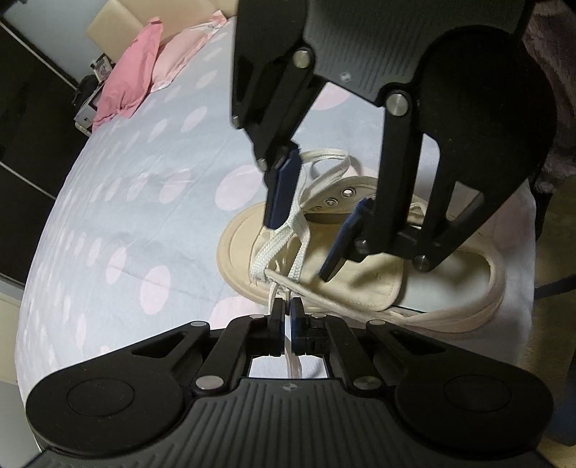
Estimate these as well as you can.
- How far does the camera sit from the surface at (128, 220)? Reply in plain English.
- Close to 440 mm.
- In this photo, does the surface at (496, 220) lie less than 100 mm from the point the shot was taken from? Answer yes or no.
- no
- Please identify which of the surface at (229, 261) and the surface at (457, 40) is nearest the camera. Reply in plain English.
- The surface at (457, 40), I think.
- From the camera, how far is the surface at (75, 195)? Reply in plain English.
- The camera is 774 mm from the surface at (75, 195).
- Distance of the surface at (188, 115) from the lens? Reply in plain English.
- That's 506 mm.
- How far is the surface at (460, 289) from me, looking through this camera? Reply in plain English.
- The depth is 165 mm.
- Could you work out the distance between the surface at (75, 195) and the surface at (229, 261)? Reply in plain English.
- My estimate is 973 mm.
